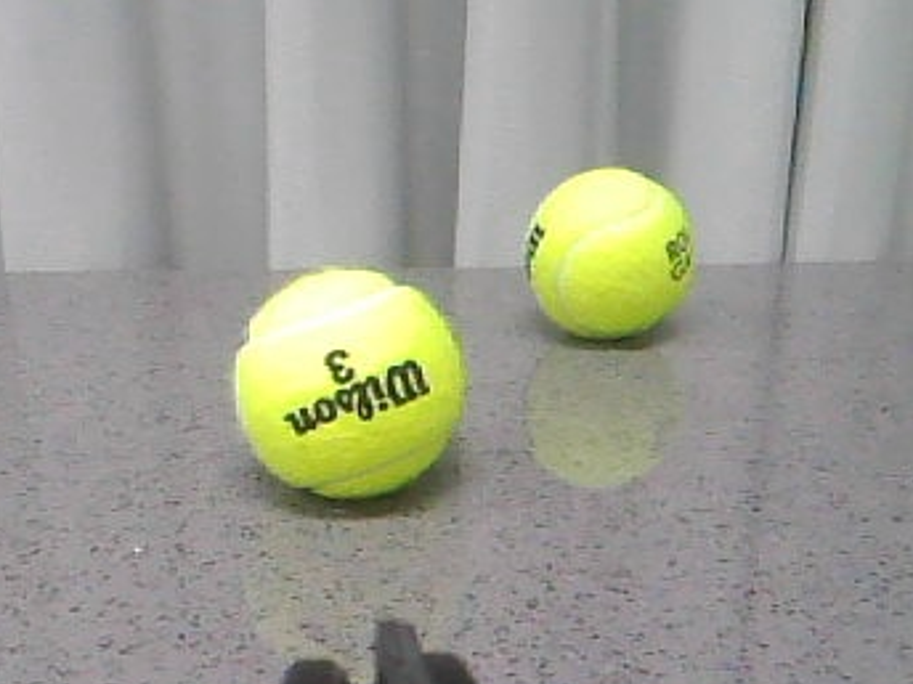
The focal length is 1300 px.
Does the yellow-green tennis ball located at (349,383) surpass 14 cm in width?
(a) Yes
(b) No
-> (b) No
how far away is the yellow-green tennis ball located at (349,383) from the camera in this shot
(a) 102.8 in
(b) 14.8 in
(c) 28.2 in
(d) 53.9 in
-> (b) 14.8 in
